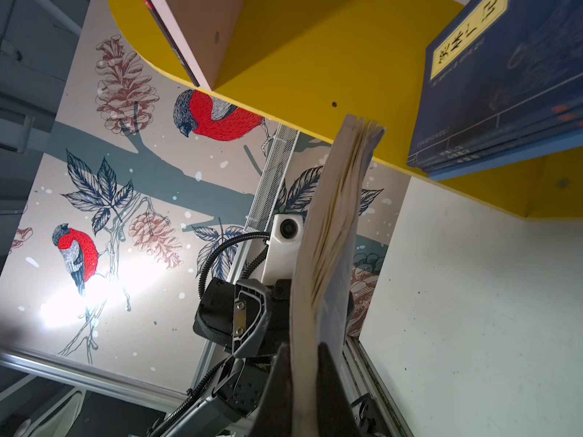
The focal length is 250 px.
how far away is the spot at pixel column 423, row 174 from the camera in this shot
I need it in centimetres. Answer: 27.5 centimetres
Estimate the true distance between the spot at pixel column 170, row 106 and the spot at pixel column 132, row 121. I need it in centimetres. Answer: 10.7 centimetres
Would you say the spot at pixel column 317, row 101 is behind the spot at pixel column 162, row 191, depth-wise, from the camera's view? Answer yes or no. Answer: no
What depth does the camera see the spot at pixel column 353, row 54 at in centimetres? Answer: 27.1 centimetres
